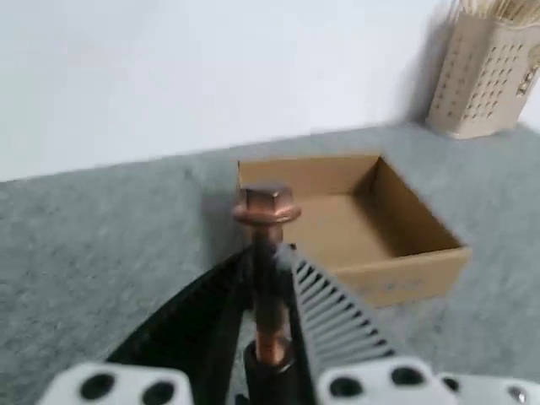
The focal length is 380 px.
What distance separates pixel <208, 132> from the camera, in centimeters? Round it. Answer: 48 centimeters
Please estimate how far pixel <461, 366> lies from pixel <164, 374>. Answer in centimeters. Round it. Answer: 26 centimeters
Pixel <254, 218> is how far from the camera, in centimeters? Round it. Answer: 11 centimeters
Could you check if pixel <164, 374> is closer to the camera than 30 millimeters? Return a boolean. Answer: false
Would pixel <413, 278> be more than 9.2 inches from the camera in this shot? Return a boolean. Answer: true
